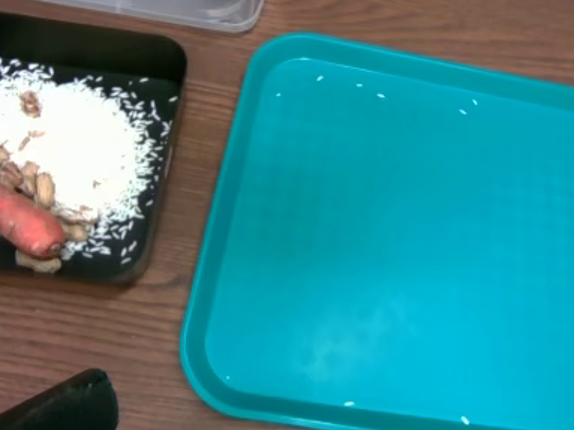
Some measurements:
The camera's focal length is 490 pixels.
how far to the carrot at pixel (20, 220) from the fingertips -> 0.284 m
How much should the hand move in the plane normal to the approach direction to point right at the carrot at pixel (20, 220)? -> left by 0.200 m, then down by 0.055 m
